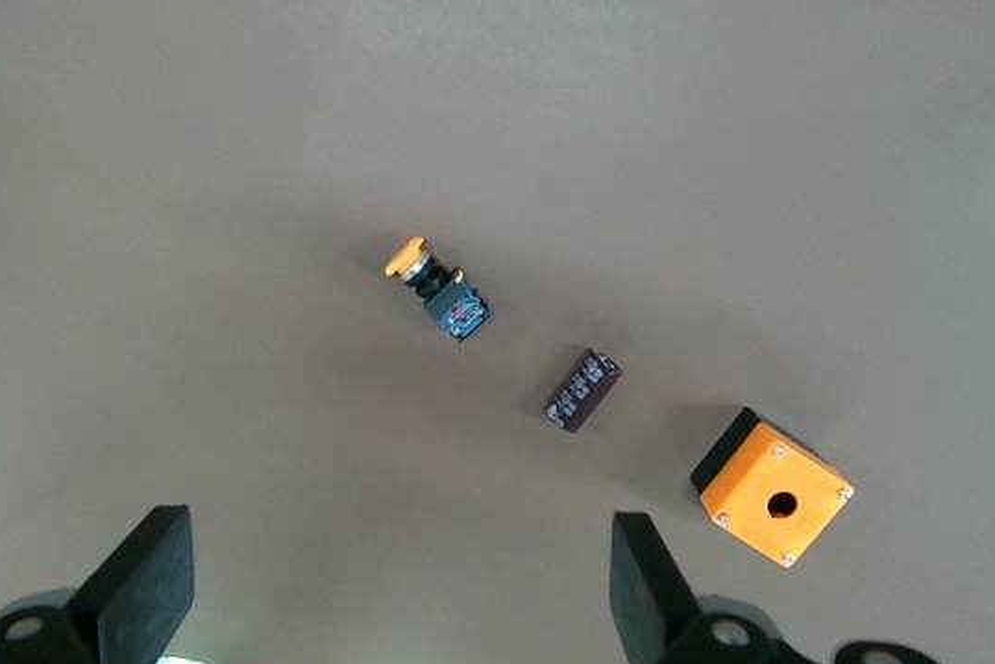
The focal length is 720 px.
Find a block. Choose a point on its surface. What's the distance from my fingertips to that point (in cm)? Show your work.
Where the fingertips would meet: at (408, 529), depth ≈ 16.4 cm
Block: at (766, 487), depth ≈ 50.9 cm
Forward = object depth - fingertip depth = 50.9 - 16.4 = 34.5 cm
Right of the fingertips ≈ 23.3 cm
Down from the fingertips ≈ 9.6 cm
Straight-line distance = sqrt(forward^2 + right^2 + down^2) = sqrt(34.5^2 + 23.3^2 + 9.6^2) = 42.7 cm
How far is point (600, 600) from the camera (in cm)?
60.4
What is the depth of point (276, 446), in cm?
59.2
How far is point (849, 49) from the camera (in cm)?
50.5
